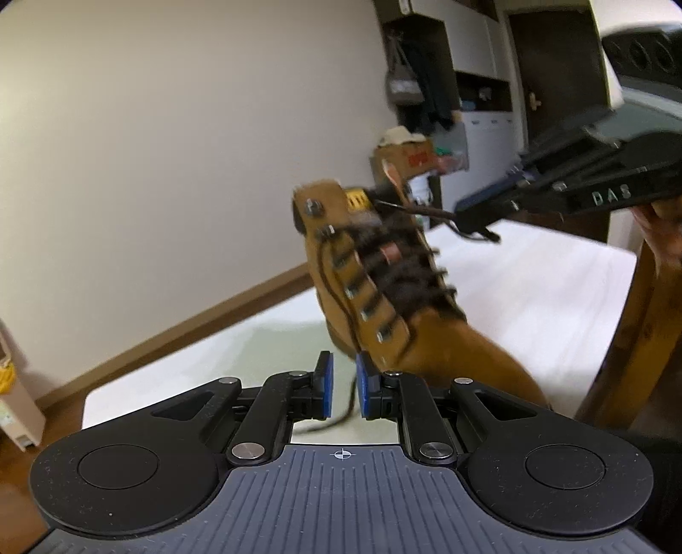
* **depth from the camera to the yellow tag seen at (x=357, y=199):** 10.4 inches
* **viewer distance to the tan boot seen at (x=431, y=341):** 8.4 inches
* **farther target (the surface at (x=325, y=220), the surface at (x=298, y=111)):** the surface at (x=298, y=111)
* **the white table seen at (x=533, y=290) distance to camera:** 14.9 inches
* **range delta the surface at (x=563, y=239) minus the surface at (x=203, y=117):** -38.9 inches
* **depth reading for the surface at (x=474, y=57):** 82.9 inches
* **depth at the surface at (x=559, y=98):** 92.2 inches
